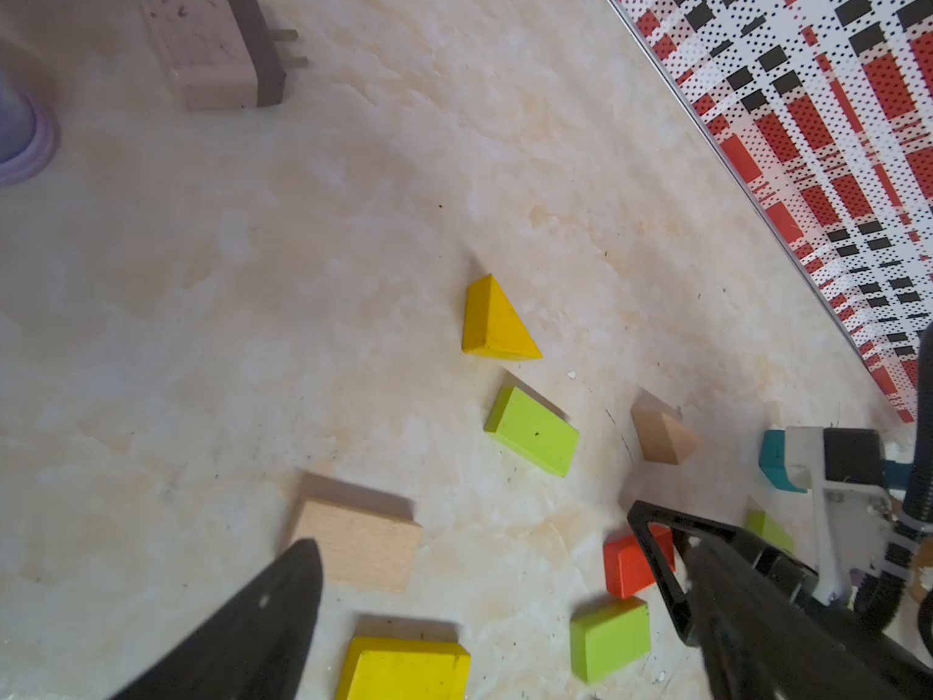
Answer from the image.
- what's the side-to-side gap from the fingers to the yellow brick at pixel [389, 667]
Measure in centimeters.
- left 5.3cm
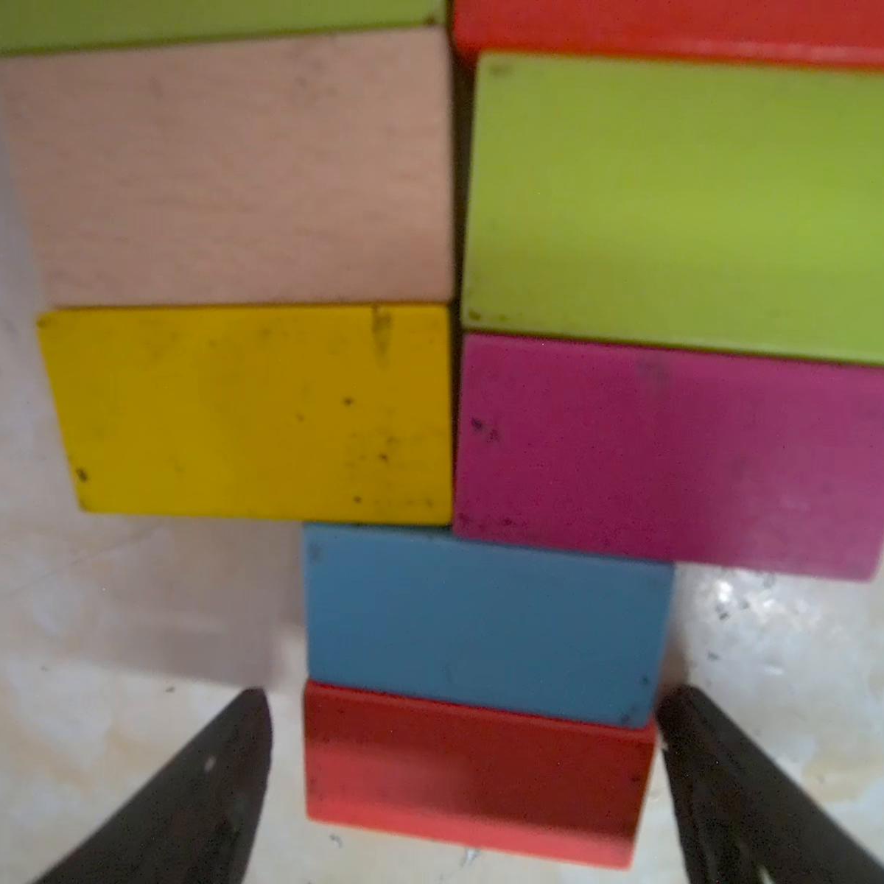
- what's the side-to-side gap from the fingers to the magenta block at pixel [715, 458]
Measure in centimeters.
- right 3.4cm
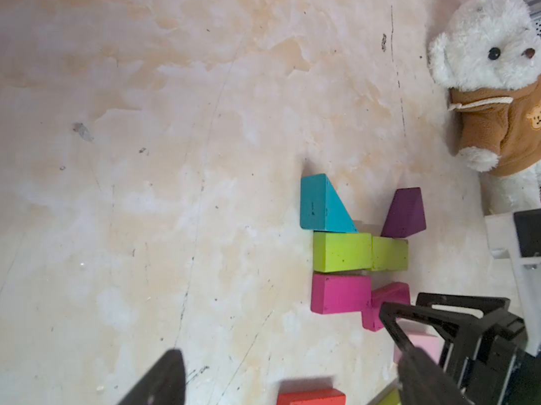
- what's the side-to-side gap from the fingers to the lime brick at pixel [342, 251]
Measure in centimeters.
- right 4.2cm
